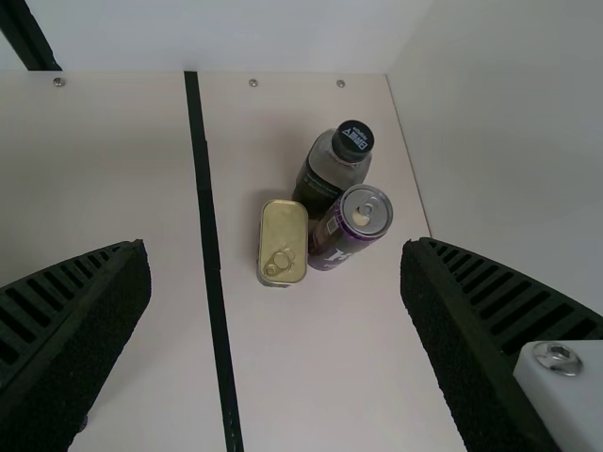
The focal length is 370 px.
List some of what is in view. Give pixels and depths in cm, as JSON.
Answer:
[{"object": "bottle", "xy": [329, 174], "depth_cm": 39.0}]

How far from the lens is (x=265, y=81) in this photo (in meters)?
0.557

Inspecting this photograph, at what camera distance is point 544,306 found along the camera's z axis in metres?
0.076

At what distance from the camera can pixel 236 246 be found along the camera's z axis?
0.468 metres

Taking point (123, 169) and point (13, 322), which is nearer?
point (13, 322)

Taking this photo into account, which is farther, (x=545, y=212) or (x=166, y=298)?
(x=166, y=298)

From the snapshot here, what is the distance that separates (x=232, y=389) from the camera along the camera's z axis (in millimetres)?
414

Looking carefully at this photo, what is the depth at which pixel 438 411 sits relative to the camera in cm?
46.0

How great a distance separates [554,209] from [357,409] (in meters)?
0.306

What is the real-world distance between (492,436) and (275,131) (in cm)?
50.6

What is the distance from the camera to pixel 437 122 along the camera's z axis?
0.508m

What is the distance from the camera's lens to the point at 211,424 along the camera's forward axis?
0.399 m

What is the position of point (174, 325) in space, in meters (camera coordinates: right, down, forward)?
(-0.146, 0.114, 0.422)

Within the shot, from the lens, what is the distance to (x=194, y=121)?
509 mm

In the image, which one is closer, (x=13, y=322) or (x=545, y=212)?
(x=13, y=322)

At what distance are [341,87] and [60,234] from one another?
0.444 meters

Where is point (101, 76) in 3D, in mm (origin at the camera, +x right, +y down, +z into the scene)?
(-273, -202, 497)

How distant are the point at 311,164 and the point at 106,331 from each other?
1.067 feet
